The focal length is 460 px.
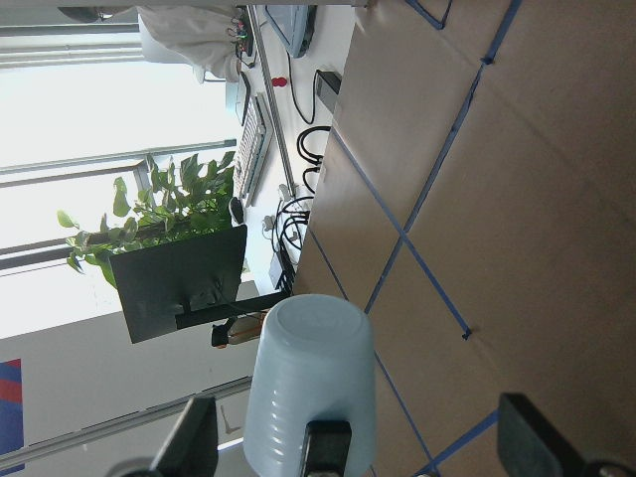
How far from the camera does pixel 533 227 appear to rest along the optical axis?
42.2 cm

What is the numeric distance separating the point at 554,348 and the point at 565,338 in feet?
0.061

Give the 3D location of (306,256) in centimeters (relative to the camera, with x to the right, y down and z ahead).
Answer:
(-2.8, 3.8, 96.6)

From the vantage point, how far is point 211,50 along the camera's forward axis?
163.1 centimetres

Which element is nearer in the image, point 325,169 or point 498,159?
point 498,159

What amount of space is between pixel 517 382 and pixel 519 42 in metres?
0.330

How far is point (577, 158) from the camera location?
368 mm

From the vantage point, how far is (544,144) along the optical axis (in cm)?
39.3

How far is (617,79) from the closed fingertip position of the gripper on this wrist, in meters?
0.312

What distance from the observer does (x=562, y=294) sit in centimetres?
40.7

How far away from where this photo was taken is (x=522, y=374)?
0.471 m

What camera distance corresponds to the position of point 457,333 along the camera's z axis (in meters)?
0.555

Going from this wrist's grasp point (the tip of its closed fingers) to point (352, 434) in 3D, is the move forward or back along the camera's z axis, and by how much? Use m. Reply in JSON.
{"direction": "forward", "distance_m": 0.069}

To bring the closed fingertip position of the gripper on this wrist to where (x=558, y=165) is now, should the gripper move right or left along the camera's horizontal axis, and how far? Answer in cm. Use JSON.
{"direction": "right", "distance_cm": 18.7}

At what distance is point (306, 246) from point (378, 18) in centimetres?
48.9

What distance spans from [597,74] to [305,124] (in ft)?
2.360

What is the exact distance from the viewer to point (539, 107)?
39.0 centimetres

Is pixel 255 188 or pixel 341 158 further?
pixel 255 188

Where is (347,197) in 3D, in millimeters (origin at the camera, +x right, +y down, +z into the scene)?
(44, -67, 745)

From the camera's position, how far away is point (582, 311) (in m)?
0.392

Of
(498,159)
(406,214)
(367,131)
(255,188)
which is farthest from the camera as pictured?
(255,188)

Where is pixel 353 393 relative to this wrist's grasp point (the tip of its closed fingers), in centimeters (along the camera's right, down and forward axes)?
(0.4, 1.7, 6.4)

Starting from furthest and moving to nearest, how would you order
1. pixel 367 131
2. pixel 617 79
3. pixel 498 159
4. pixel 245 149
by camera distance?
pixel 245 149 > pixel 367 131 > pixel 498 159 > pixel 617 79

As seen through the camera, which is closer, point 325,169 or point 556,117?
point 556,117

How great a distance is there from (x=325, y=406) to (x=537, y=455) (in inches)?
4.63

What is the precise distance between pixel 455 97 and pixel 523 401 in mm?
401

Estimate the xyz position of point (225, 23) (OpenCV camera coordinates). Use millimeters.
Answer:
(-320, -725, 1556)
